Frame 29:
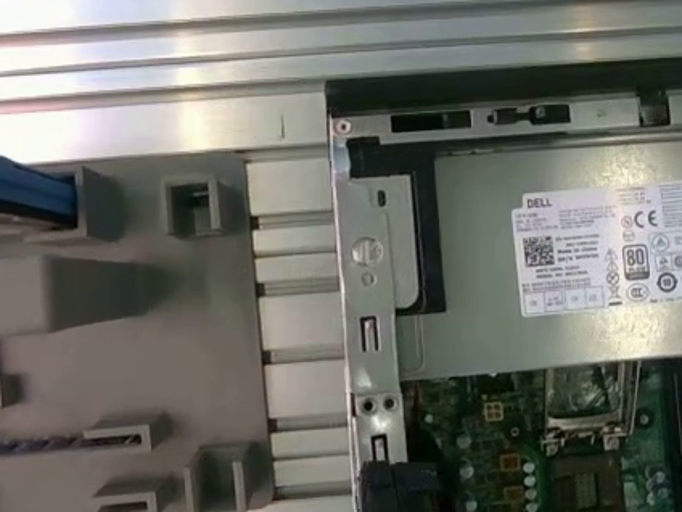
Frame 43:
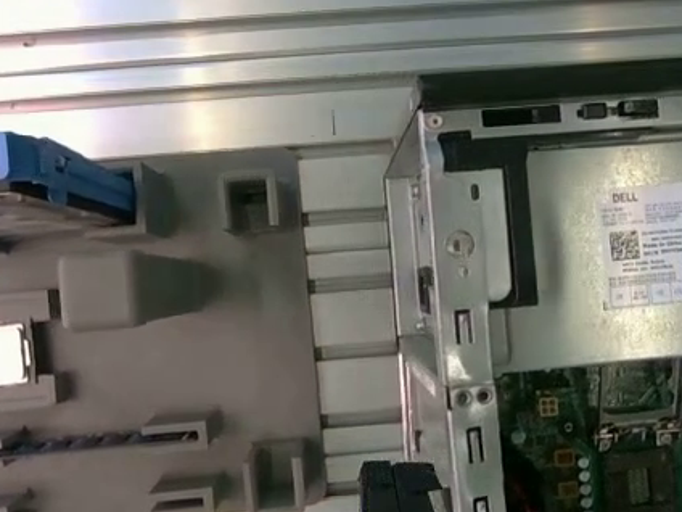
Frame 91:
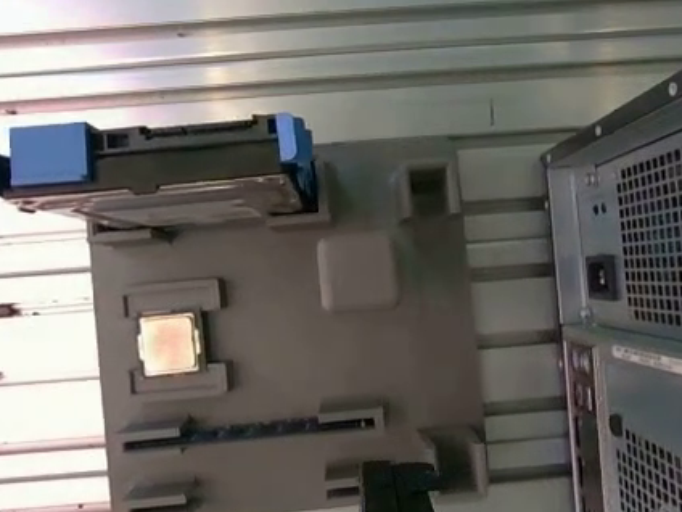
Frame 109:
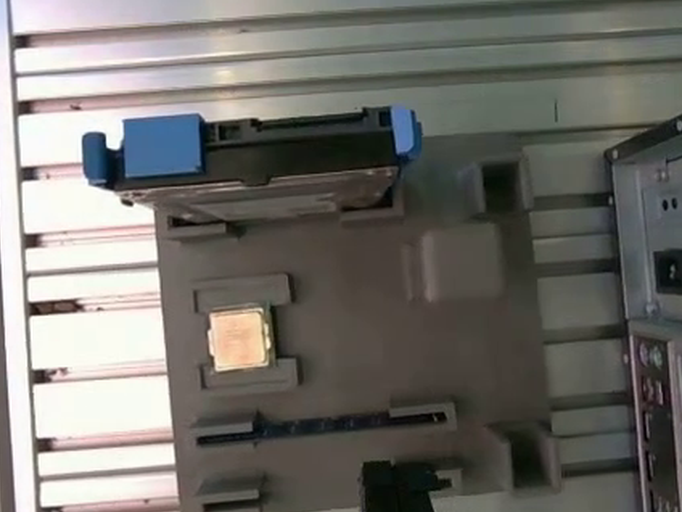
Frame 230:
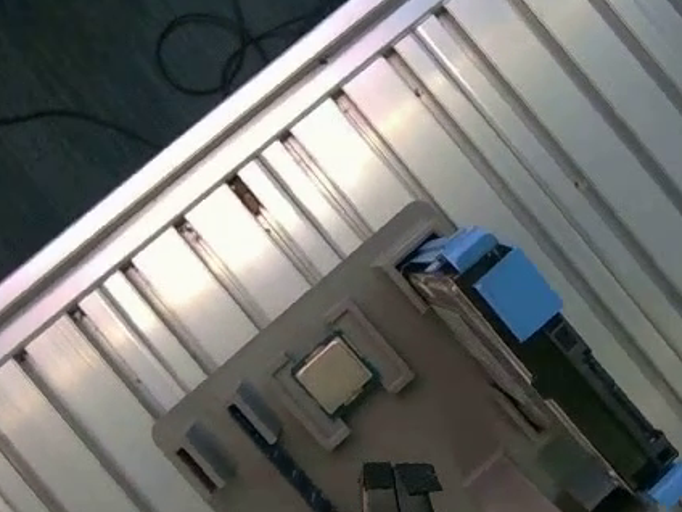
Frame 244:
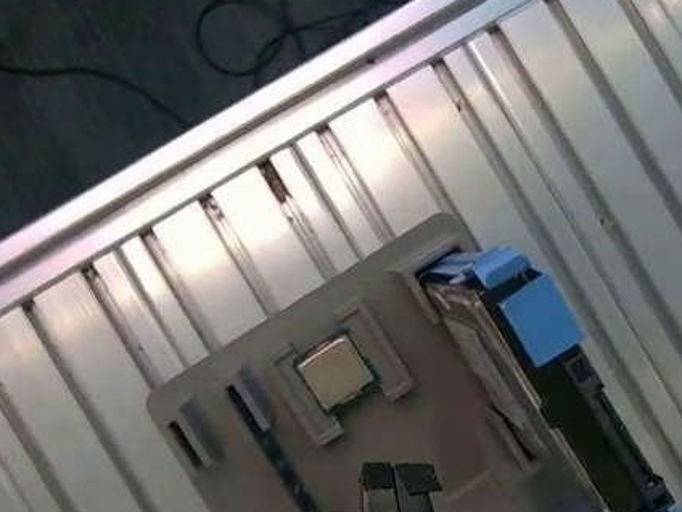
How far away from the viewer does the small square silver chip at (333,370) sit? 13.9 inches
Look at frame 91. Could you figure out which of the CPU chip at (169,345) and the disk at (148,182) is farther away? the CPU chip
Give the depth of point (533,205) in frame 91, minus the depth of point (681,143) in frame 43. 6.3 inches
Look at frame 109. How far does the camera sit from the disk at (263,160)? 8.8 inches
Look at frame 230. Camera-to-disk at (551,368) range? 8.7 inches
